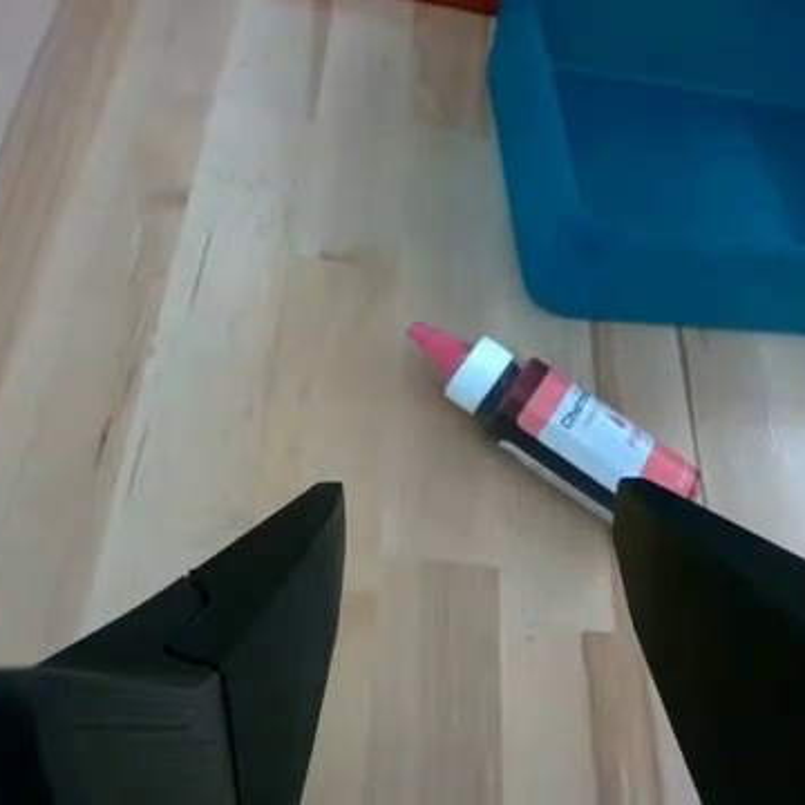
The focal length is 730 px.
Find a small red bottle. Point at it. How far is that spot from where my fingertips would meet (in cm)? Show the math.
Where the fingertips would meet: pixel (500, 523), depth: about 10.9 cm
Small red bottle: pixel (557, 428), depth: about 25.4 cm
Forward = object depth - fingertip depth = 25.4 - 10.9 = 14.5 cm
Right of the fingertips: about 3.4 cm
Down from the fingertips: about -0.8 cm
Distance = sqrt(forward^2 + right^2 + down^2) = sqrt(14.5^2 + 3.4^2 + (-0.8)^2) = 14.9 cm
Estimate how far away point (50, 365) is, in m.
0.251
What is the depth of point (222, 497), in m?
0.245
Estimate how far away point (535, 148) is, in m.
0.303
